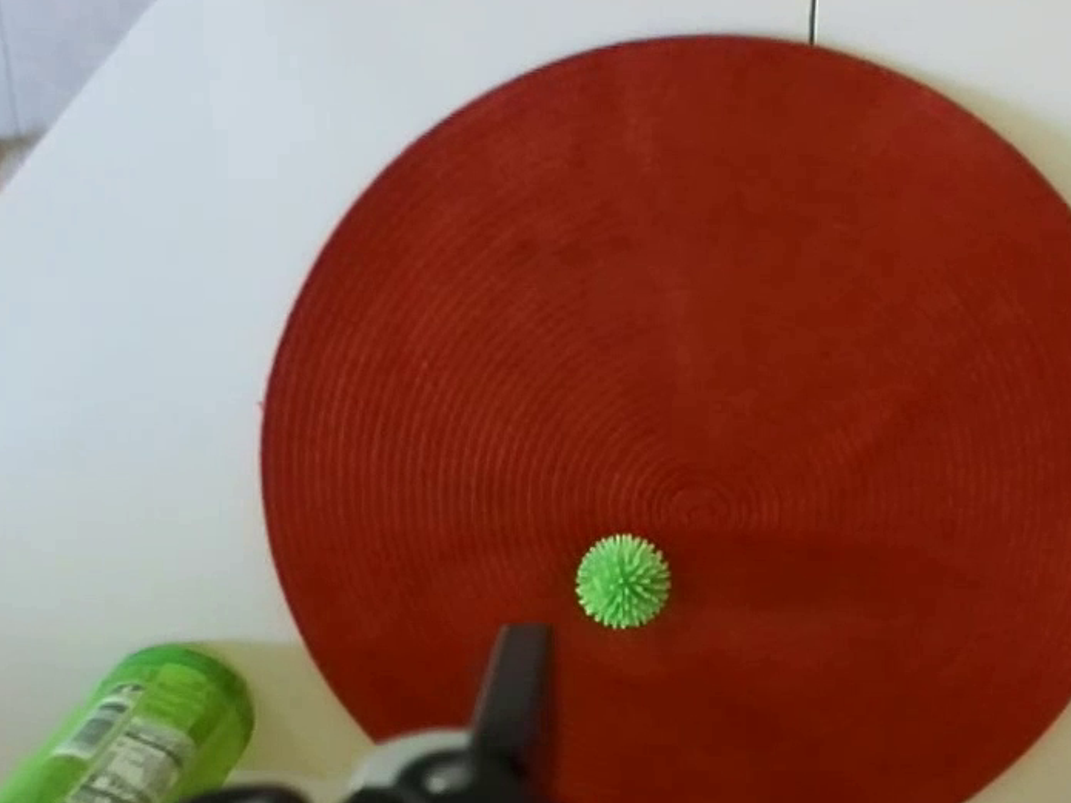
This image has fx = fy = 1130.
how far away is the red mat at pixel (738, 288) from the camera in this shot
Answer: The red mat at pixel (738, 288) sits about 45.0 cm away.
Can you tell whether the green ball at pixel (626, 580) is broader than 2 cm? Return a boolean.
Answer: true
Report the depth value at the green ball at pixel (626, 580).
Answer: Around 45.4 cm.
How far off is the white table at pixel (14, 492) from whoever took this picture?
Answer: 49.1 cm.
